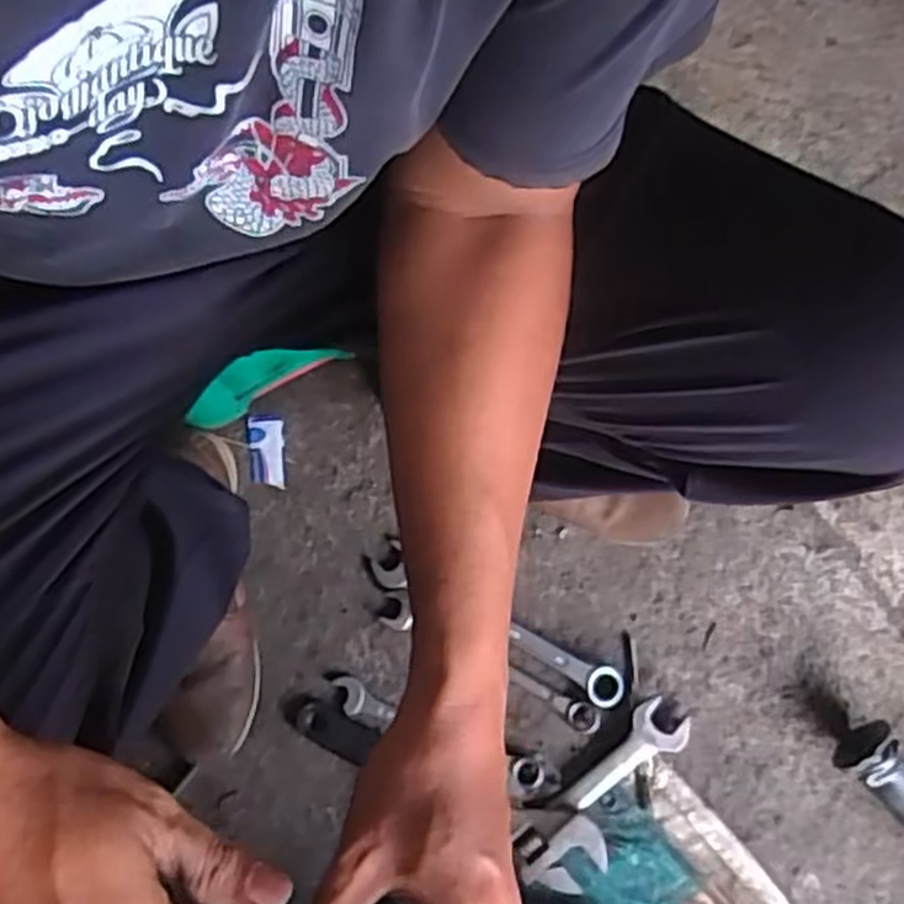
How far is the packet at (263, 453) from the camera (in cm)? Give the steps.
Opposite edges: (266, 417), (268, 486)
Actual size: about 6.7 cm
Apparent size = sqrt((268 - 266)^2 + (486 - 417)^2) = 69 px
Focal length: about 880 px
Distance from the camera = focal length * actual size / apparent size = 880 * 6.7 / 69 = 85.4 cm
